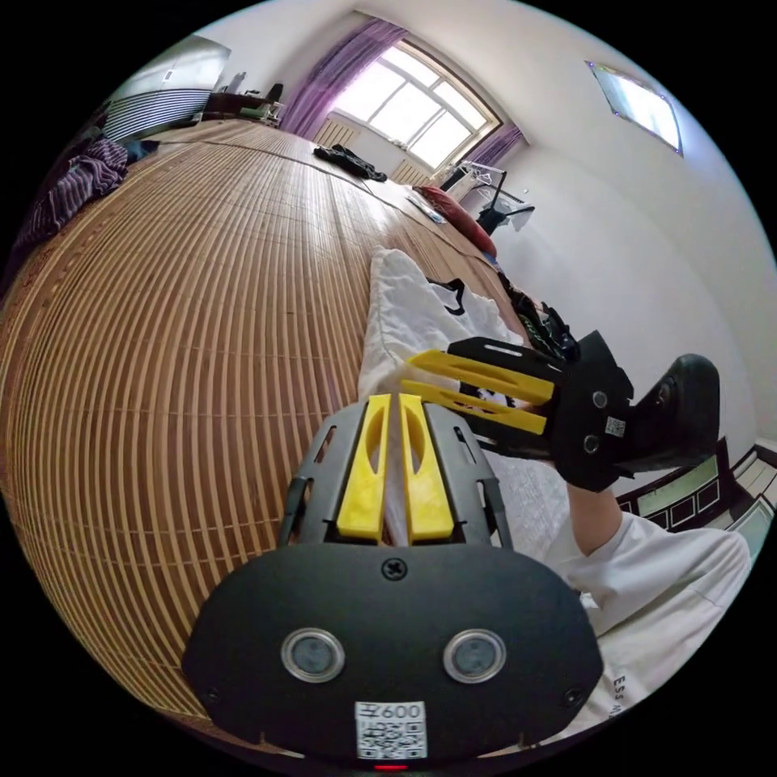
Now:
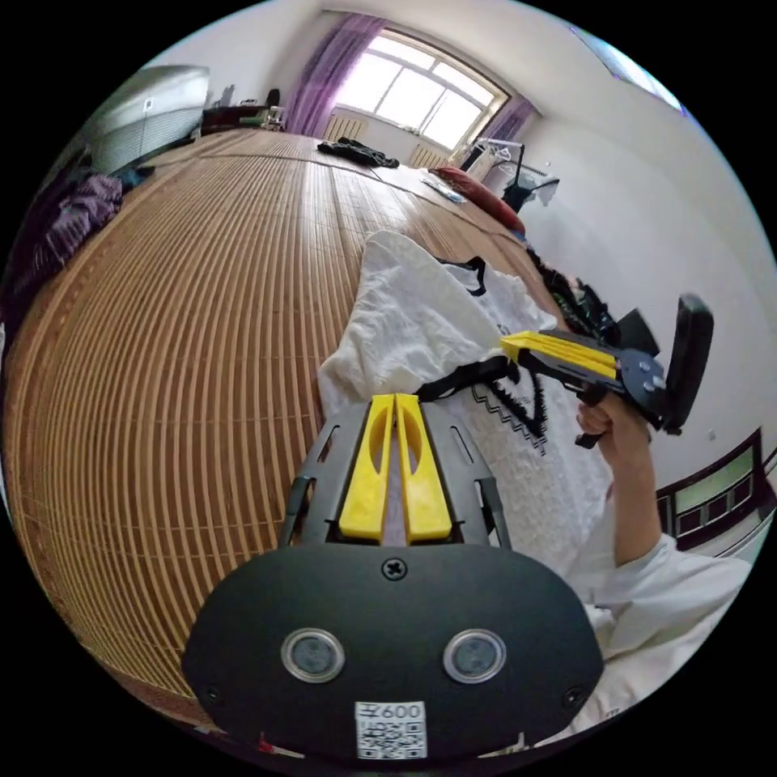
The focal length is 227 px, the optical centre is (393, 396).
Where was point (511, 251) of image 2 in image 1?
[484, 273]
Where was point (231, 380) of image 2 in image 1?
[251, 373]
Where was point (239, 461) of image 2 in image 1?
[263, 456]
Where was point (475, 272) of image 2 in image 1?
[455, 292]
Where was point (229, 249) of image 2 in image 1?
[239, 242]
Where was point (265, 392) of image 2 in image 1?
[286, 389]
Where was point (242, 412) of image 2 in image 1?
[264, 406]
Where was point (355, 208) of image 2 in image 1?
[352, 219]
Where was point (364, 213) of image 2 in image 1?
[360, 225]
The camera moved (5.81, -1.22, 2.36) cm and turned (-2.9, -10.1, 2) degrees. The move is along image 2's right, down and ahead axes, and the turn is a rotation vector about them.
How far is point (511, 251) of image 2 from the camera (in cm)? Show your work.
In image 1: (484, 273)
Lens distortion: too large to triangulate
Estimated depth ≈ 95.6 cm
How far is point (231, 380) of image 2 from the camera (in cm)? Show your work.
In image 1: (251, 373)
Lens distortion: too large to triangulate
Estimated depth ≈ 19.4 cm
